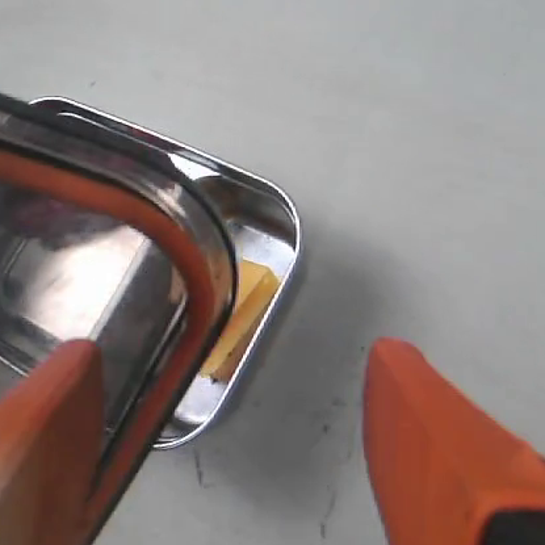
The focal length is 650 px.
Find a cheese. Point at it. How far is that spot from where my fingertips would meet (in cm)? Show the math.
Where the fingertips would meet: at (238, 385), depth ≈ 12.0 cm
Cheese: at (256, 280), depth ≈ 35.0 cm
Forward = object depth - fingertip depth = 35.0 - 12.0 = 23.0 cm
Right of the fingertips ≈ 0.9 cm
Down from the fingertips ≈ 0.4 cm
Straight-line distance = sqrt(forward^2 + right^2 + down^2) = sqrt(23.0^2 + 0.9^2 + 0.4^2) = 23.0 cm
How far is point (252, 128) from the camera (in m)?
0.428
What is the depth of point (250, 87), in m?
0.439
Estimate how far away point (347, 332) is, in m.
0.363
